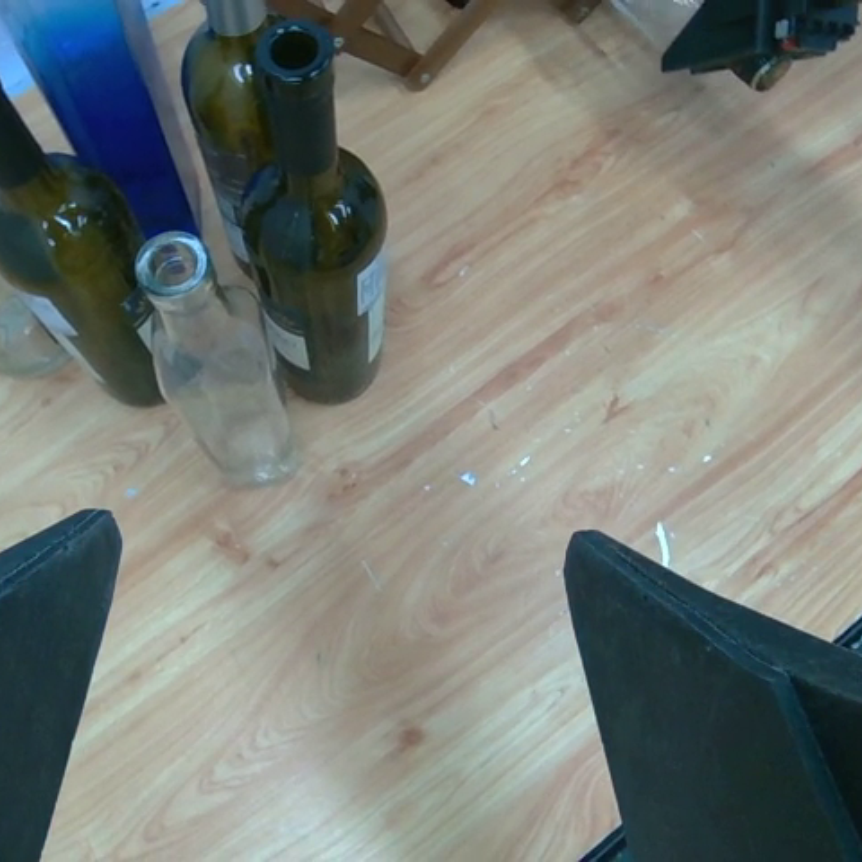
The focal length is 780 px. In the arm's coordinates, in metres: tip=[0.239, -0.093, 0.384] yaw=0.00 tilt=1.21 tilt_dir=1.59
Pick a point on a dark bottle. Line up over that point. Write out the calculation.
Dark bottle: pixel (61, 228)
Spot straight below the gripper: (371, 661)
Gap right in the picture ≈ -0.145 m
Gap up in the picture ≈ 0.181 m
Picture right, in the arm's axes = (cos(yaw), sin(yaw)) = (cos(0.00), sin(0.00)) = (1.000, 0.000)
Picture up, in the arm's axes = (-sin(yaw), cos(yaw)) = (0.000, 1.000)
Move = gap right × picture right + gap up × picture up = -0.145 × (1.000, 0.000) + 0.181 × (0.000, 1.000) = (-0.145, 0.181) m
New position = tip + move = (0.239, -0.093) + (-0.145, 0.181) = (0.094, 0.088) m
Distance to move = √((-0.145)² + 0.181²) = 0.232 m
Already lined up (within 0.02 m)? 0.232 ≥ 0.02, so no
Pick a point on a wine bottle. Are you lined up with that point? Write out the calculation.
Wine bottle: pixel (219, 88)
Spot straight below the gripper: (371, 661)
Gap right in the picture ≈ -0.078 m
Gap up in the picture ≈ 0.270 m
Picture right, in the arm's axes = (cos(yaw), sin(yaw)) = (cos(0.00), sin(0.00)) = (1.000, 0.000)
Picture up, in the arm's axes = (-sin(yaw), cos(yaw)) = (0.000, 1.000)
Move = gap right × picture right + gap up × picture up = -0.078 × (1.000, 0.000) + 0.270 × (0.000, 1.000) = (-0.078, 0.270) m
New position = tip + move = (0.239, -0.093) + (-0.078, 0.270) = (0.161, 0.177) m
Distance to move = √((-0.078)² + 0.270²) = 0.281 m
Lined up (within 0.02 m)? 0.281 ≥ 0.02, so no
